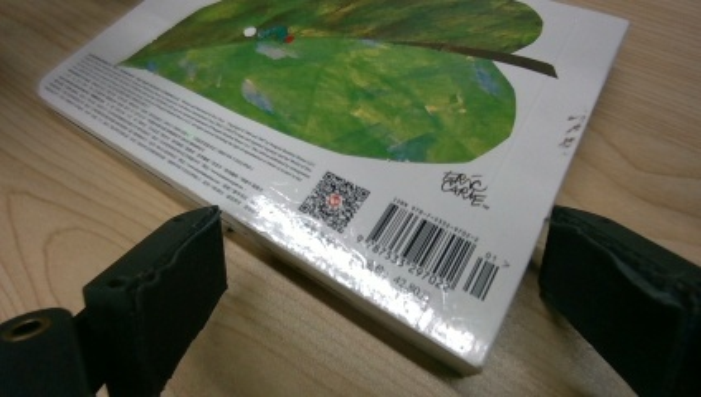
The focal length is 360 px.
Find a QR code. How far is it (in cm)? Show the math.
Location: (331, 204)
Opposite edges: (323, 221), (345, 180)
Apparent size = sqrt((345 - 323)^2 + (221 - 180)^2) = 47 px
True size ≈ 1.2 cm
Depth = focal length * true size / apparent size = 360 * 1.2 / 47 = 9.2 cm
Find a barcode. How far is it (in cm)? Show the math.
Location: (432, 248)
Opposite edges: (376, 223), (465, 267)
Apparent size = sqrt((465 - 376)^2 + (267 - 223)^2) = 99 px
True size ≈ 2.1 cm
Depth = focal length * true size / apparent size = 360 * 2.1 / 99 = 7.6 cm
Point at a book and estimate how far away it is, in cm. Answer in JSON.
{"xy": [371, 123], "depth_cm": 10.9}
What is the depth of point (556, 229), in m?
0.077
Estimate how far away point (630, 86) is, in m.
0.129
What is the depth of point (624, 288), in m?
0.061
